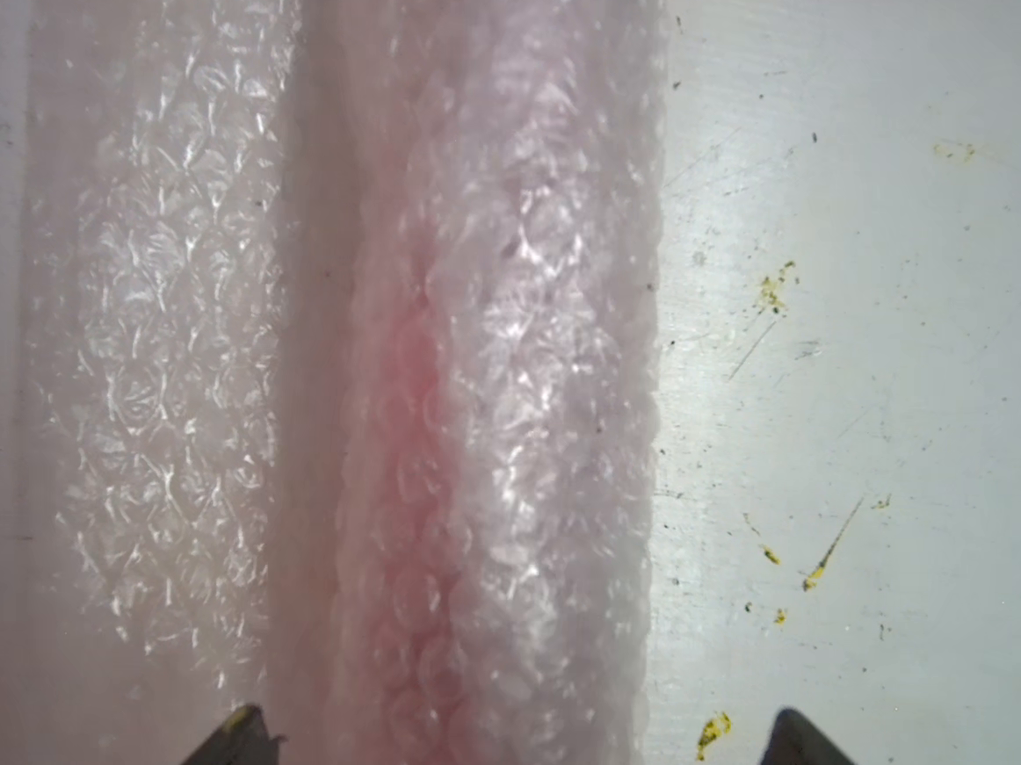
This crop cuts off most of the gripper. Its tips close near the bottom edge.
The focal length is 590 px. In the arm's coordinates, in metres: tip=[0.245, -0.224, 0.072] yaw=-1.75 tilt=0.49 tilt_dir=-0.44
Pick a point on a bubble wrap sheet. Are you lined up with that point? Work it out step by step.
Bubble wrap sheet: pixel (309, 137)
Spot straight below the gripper: (477, 613)
Error right in the picture ≈ -0.041 m
Error up in the picture ≈ 0.114 m
Picture right, in the arm's axes = (cos(yaw), sin(yaw)) = (cos(-1.75), sin(-1.75)) = (-0.178, -0.984)
Picture up, in the arm's axes = (-sin(yaw), cos(yaw)) = (0.984, -0.178)
Move = error right × picture right + error up × picture up = -0.041 × (-0.178, -0.984) + 0.114 × (0.984, -0.178) = (0.119, 0.020) m
Target = tip + move = (0.245, -0.224) + (0.119, 0.020) = (0.364, -0.204) m
Length of the move = √(0.119² + 0.020²) = 0.121 m
Lined up (within 0.02 m)? 0.121 ≥ 0.02, so no
